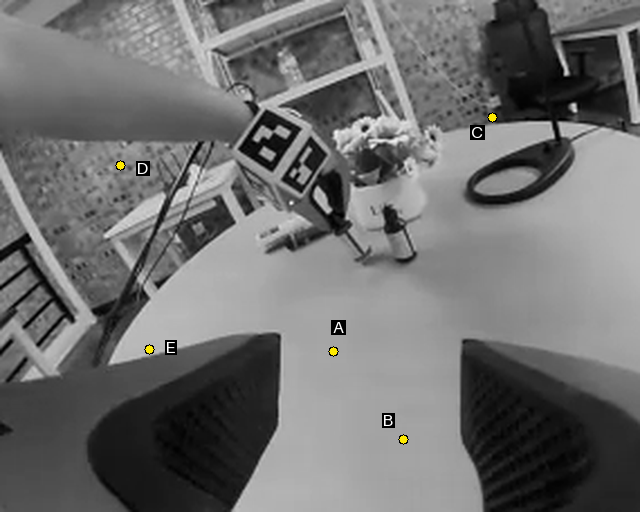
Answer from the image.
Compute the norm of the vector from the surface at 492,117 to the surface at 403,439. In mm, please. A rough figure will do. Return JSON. {"answer_mm": 2799}
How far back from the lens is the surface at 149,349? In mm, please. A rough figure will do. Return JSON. {"answer_mm": 566}
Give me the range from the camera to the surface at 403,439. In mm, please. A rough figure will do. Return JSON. {"answer_mm": 262}
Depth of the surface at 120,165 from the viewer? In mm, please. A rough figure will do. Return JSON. {"answer_mm": 2535}
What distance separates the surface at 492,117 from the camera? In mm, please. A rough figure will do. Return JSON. {"answer_mm": 2371}
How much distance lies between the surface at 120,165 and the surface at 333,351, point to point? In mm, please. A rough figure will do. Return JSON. {"answer_mm": 2816}
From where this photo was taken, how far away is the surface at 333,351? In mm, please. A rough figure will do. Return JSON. {"answer_mm": 384}
